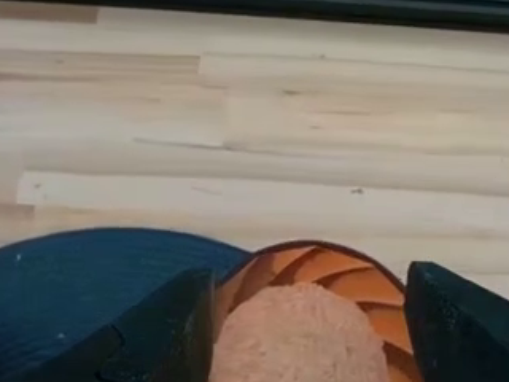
Q1. Euclidean distance, fingertips → the small bowl at (295, 263)?
A: 3.8 centimetres B: 14.4 centimetres C: 9.2 centimetres D: 5.9 centimetres
A1. C

